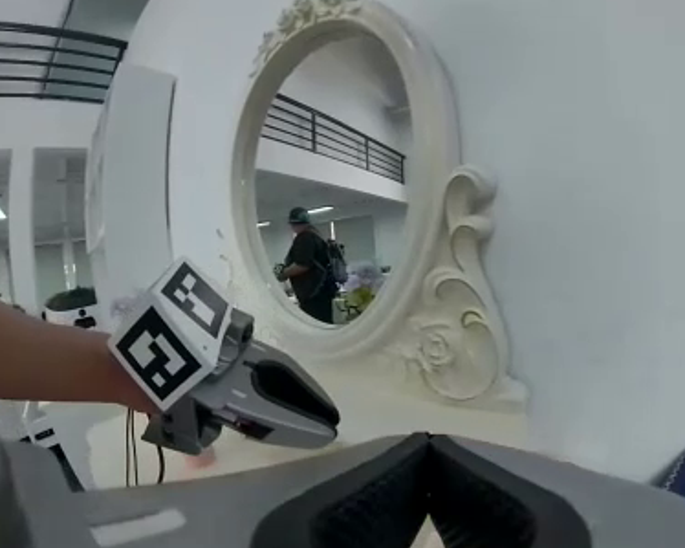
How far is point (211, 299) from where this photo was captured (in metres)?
0.228

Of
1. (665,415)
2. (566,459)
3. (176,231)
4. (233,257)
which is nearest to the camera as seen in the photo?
(665,415)

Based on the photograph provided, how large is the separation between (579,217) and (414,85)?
0.273 meters

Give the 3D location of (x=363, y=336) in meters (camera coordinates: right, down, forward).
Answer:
(0.030, 0.096, 0.423)

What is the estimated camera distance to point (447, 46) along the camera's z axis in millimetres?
322

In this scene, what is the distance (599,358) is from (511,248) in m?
0.188

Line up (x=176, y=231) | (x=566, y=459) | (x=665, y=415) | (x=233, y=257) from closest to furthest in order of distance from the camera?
(x=665, y=415) < (x=566, y=459) < (x=233, y=257) < (x=176, y=231)

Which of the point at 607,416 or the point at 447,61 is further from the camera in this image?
the point at 447,61

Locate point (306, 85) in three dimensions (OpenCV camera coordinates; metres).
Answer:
(-0.092, -0.386, 0.541)

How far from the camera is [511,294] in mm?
310

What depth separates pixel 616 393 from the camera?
0.713ft

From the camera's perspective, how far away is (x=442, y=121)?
314 mm

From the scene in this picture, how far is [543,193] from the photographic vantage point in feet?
0.896

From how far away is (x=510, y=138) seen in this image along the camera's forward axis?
0.955 ft

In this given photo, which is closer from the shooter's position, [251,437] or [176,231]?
[251,437]

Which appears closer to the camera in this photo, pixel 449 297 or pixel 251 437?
pixel 251 437

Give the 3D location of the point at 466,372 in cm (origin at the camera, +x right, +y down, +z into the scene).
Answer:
(15.8, 13.2, 32.3)

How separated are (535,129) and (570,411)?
0.384m

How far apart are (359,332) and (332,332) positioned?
2.83 inches

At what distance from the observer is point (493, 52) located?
283 millimetres

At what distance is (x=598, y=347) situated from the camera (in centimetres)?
23.6

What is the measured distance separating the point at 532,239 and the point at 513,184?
7.5 centimetres

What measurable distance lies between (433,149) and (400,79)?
0.152m
